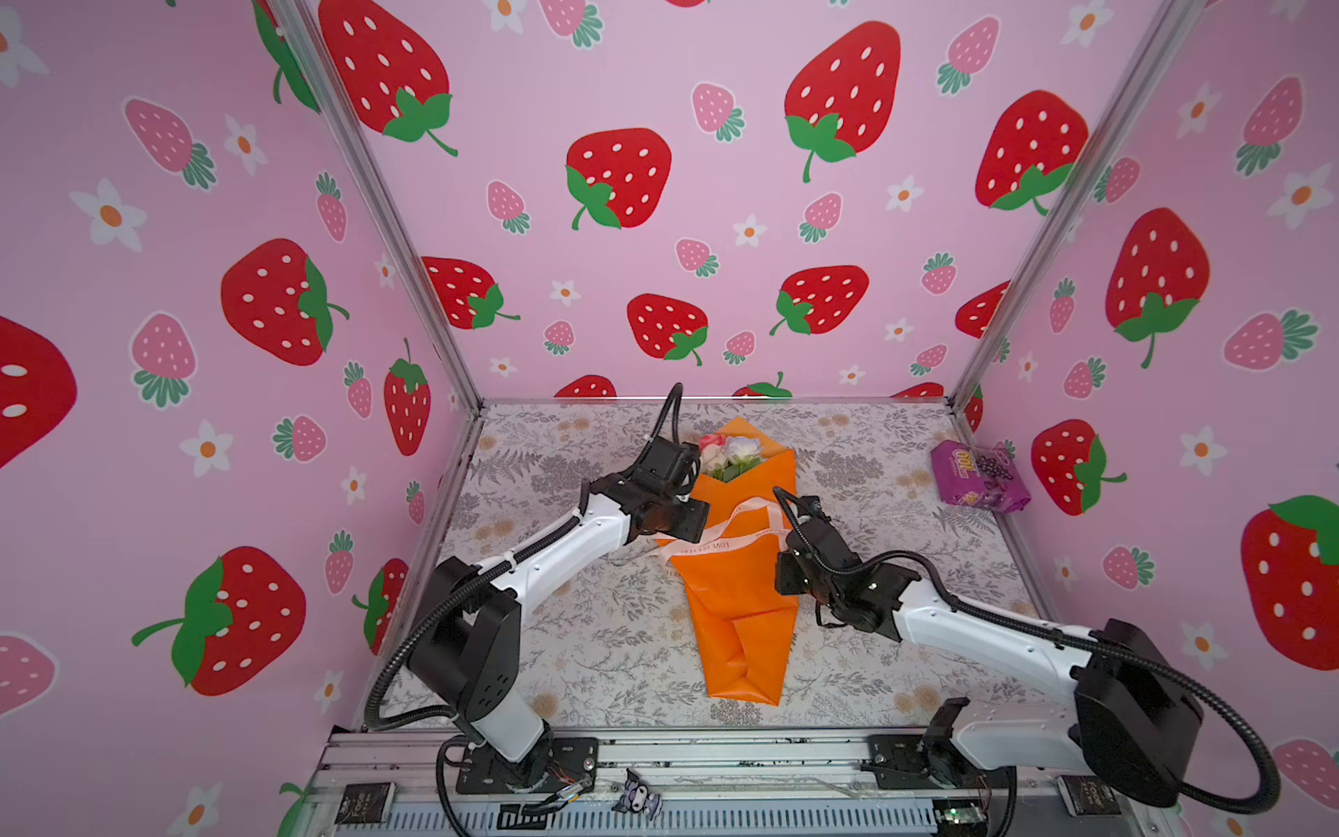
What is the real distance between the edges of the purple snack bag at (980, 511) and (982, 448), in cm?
13.1
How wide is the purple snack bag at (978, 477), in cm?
16.8
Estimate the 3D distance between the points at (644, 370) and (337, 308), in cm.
60.2
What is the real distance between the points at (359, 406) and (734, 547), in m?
0.69
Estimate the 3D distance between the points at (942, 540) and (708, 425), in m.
0.55
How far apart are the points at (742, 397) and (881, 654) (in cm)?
66.8
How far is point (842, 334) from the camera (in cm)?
113.7
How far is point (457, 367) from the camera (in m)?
1.17
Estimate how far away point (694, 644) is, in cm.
86.7
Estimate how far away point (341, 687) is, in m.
0.80
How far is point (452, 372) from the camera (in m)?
1.17
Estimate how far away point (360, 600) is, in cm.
83.8
